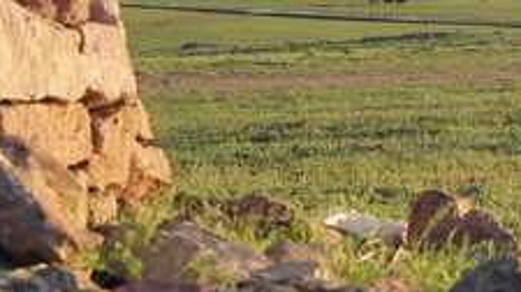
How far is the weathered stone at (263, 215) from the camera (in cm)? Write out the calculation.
Opposite edges: (226, 200), (294, 223)
Actual size ≈ 37.0 cm
Apparent size = √((294 - 226)² + (223 - 200)²) = 72 px
Focal length ≈ 3280 px
Depth = focal length × actual size / apparent size = 3280 × 37.0 / 72 = 1685.6 cm
